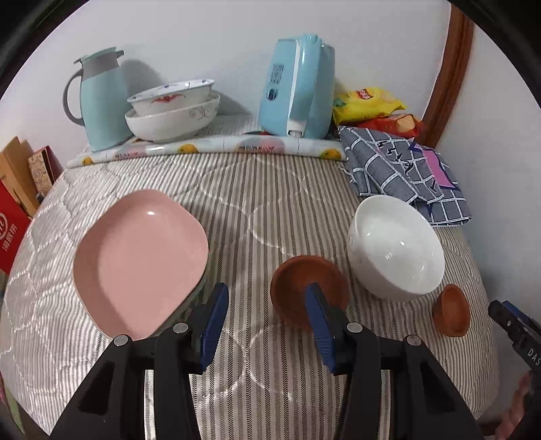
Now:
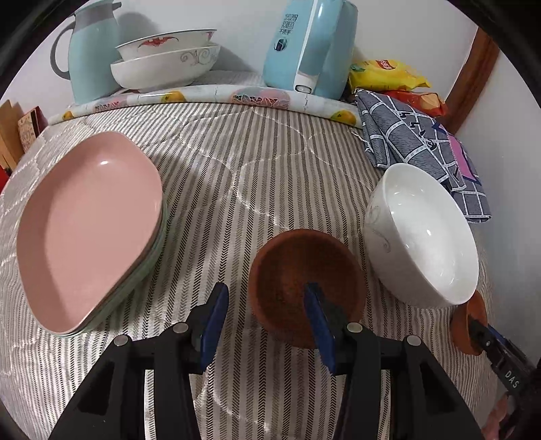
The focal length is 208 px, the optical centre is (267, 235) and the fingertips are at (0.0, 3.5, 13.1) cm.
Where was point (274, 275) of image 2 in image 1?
[285, 288]
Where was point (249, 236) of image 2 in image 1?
[266, 263]
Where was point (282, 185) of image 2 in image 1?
[285, 222]
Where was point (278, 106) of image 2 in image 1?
[275, 152]
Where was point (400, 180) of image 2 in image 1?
[373, 209]
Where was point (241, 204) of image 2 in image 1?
[257, 240]
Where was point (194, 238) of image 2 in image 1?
[227, 267]
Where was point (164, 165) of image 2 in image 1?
[193, 212]
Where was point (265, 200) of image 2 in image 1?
[274, 235]
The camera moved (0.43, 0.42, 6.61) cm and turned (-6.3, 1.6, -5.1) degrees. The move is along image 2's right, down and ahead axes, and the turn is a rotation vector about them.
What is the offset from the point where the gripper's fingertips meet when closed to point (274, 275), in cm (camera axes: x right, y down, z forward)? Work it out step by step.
Match in image 1: (285, 288)
Lens distortion: too large to triangulate
Estimated depth ≈ 12.3 cm
Right of the camera = (x - centre x) * depth / focal length = (274 - 267) * 12.3 / 208 = 0.4 cm
Down from the camera = (y - centre y) * depth / focal length = (275 - 235) * 12.3 / 208 = 2.4 cm
From the fingertips = (right, down, depth) - fingertips = (0.4, 2.4, 12.3) - (0.0, 3.5, 13.1) = (0.4, -1.1, -0.8) cm
If I closed now, would that point be between the fingertips? maybe
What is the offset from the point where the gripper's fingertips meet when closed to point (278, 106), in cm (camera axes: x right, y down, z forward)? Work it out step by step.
Match in image 1: (275, 152)
Lens distortion: too large to triangulate
Estimated depth ≈ 24.3 cm
Right of the camera ≈ 1.5 cm
Down from the camera ≈ -17.5 cm
From the fingertips = (right, down, depth) - fingertips = (1.5, -17.5, 24.3) - (0.0, 3.5, 13.1) = (1.5, -21.0, 11.2) cm
If I closed now, would that point be between the fingertips? no
